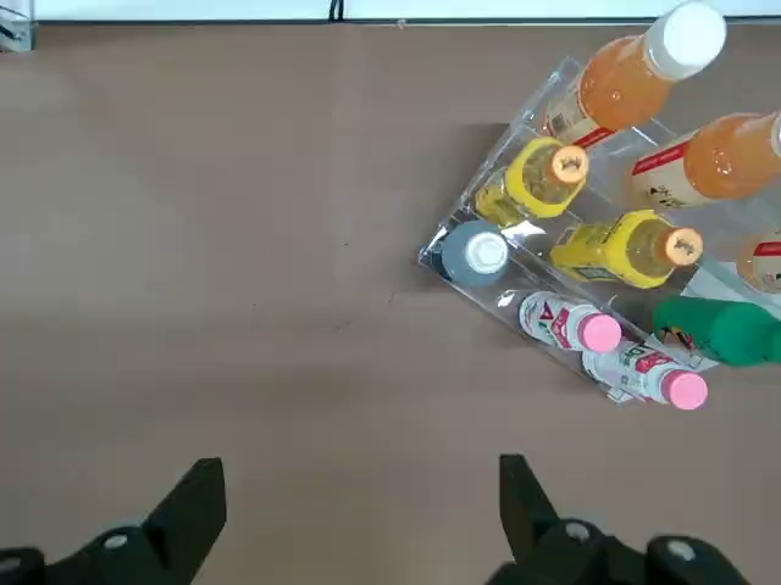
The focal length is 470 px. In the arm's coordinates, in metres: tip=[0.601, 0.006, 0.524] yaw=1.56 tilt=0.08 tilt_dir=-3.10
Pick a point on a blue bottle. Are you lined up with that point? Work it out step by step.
Blue bottle: at (475, 254)
Where the gripper would land: (389, 318)
Gap right in the image: about 0.085 m
Gap up in the image: about 0.080 m
Image right, in the arm's axes = (cos(yaw), sin(yaw)) = (cos(1.56), sin(1.56)) = (0.011, 1.000)
Image up, in the arm's axes = (-sin(yaw), cos(yaw)) = (-1.000, 0.011)
Move = gap right * image right + gap up * image up = 0.085 * (0.011, 1.000) + 0.080 * (-1.000, 0.011) = (-0.079, 0.086) m
New position = tip + move = (0.601, 0.006) + (-0.079, 0.086) = (0.522, 0.092) m
Length of the move = sqrt((-0.079)^2 + 0.086^2) = 0.117 m
Lined up (within 0.02 m)? 0.117 >= 0.02, so no
